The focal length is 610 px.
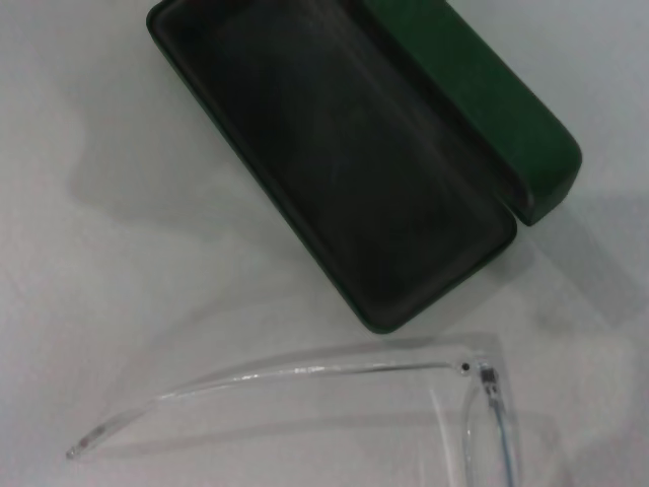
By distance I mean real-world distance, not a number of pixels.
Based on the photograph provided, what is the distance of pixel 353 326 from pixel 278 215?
0.176ft

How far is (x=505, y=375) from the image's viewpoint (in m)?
0.225

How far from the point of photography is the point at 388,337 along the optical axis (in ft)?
0.757

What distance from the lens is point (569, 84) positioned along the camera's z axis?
252mm

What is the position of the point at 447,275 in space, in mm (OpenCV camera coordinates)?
(44, 12, 232)

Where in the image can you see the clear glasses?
(305, 370)

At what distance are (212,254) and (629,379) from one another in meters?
0.162

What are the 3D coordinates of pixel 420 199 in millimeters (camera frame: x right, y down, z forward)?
(35, -18, 239)

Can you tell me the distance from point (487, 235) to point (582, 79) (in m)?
0.079

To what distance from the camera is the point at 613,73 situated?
25.2 centimetres

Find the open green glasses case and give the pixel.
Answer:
(335, 172)

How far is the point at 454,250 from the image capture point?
9.20 inches

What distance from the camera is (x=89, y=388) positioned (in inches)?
9.05

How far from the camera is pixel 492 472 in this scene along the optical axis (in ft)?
0.713

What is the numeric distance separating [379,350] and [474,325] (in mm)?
37

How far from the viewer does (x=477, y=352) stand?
0.228 meters
